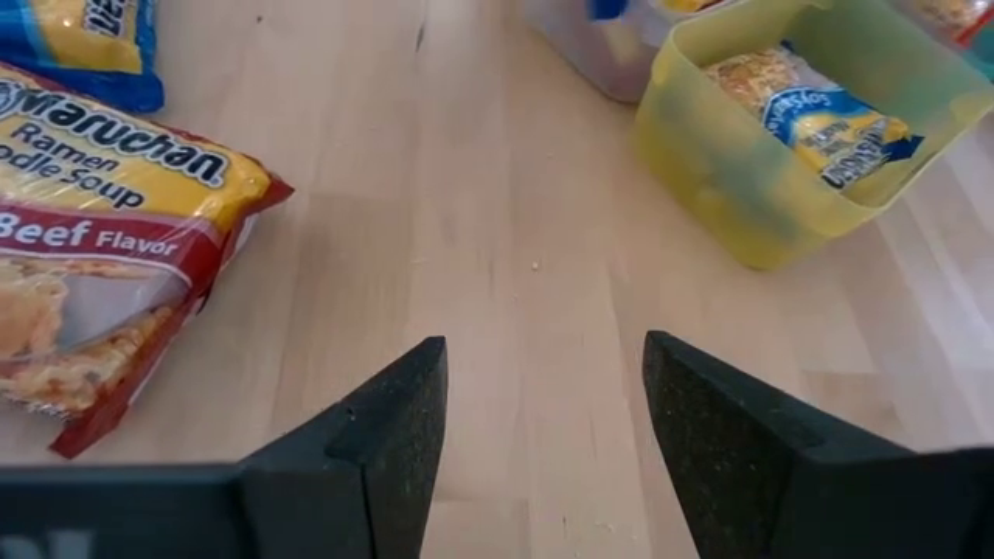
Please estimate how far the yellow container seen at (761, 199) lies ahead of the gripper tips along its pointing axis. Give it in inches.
5.4 inches.

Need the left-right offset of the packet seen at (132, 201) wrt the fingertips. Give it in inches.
5.3 inches to the left.

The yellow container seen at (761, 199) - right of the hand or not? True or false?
True.

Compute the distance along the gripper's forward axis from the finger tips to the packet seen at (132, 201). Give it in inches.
2.9 inches.

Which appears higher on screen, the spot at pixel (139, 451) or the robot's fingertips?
The robot's fingertips.

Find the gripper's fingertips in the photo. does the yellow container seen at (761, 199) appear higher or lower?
Higher.

